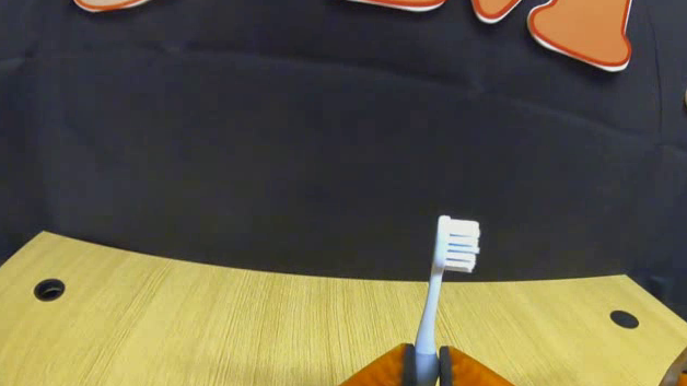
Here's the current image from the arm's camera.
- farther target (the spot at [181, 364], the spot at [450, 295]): The spot at [450, 295].
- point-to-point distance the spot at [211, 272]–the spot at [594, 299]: 59 centimeters.
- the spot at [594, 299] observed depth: 43 centimeters.
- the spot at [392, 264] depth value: 46 centimeters.
